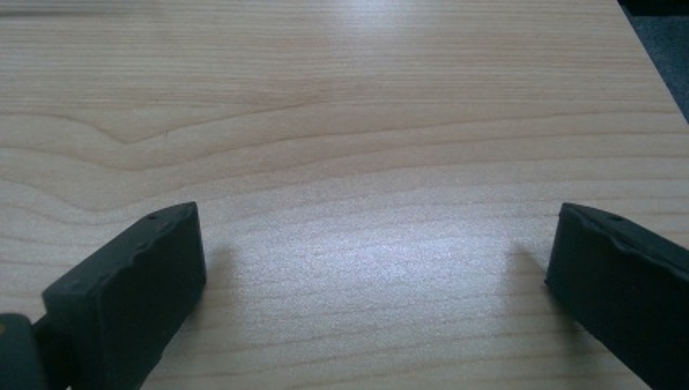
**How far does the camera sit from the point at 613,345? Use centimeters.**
It's 7.2 cm away.

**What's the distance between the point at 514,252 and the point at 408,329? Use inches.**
It comes to 1.7 in.

